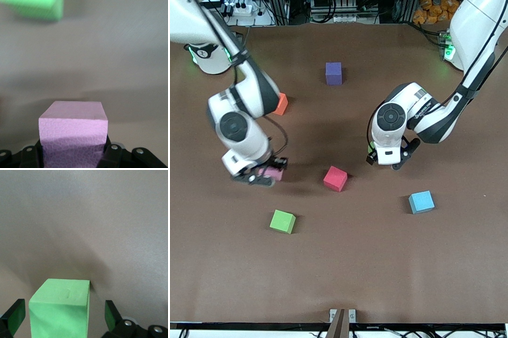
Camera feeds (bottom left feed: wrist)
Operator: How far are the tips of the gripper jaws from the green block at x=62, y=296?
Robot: 0.033 meters
